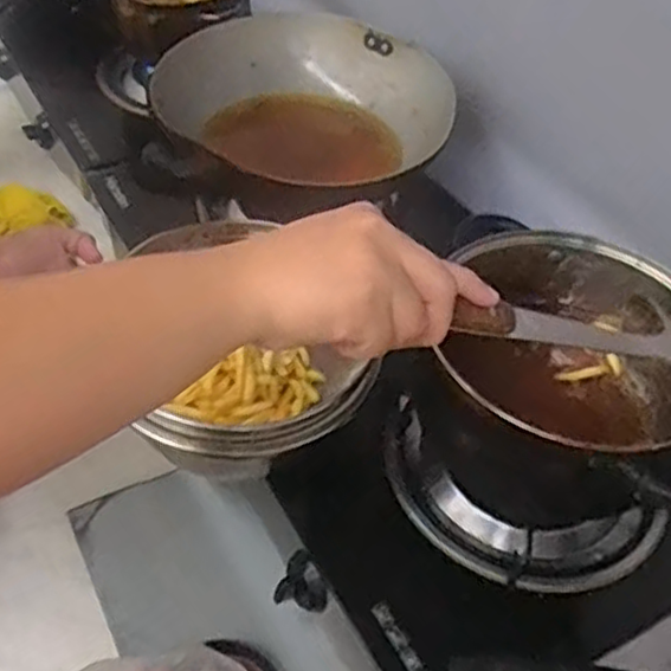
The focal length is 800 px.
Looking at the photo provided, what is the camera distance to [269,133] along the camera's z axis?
36.47 inches

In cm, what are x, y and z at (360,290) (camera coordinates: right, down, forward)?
(1.1, -2.1, 36.5)

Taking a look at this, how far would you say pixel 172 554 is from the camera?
68.1 centimetres

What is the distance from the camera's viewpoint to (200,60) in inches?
33.92

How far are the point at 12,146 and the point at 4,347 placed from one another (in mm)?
849

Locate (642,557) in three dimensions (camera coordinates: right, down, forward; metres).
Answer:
(0.236, 0.172, 0.646)

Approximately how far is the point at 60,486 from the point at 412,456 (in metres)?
0.313

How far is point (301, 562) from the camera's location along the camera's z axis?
0.652m

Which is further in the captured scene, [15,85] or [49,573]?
[15,85]

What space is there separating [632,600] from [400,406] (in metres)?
0.232

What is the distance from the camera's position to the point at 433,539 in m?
0.647

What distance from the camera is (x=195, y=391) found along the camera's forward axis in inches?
24.77

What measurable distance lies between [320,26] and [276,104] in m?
0.099

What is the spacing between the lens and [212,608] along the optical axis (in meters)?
0.650

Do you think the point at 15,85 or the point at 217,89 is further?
the point at 15,85

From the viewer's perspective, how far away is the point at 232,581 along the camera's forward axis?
2.167 ft

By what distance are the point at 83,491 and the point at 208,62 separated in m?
0.481

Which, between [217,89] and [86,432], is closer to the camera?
[86,432]

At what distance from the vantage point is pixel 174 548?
684 millimetres

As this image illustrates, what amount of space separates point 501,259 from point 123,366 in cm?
40.5

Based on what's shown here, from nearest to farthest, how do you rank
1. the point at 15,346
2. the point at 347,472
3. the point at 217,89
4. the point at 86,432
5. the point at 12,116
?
the point at 15,346
the point at 86,432
the point at 347,472
the point at 217,89
the point at 12,116

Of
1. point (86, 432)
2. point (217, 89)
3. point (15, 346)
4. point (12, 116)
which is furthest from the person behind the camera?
point (12, 116)

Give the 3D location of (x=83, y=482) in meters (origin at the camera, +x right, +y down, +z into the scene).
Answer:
(-0.228, 0.133, 0.709)
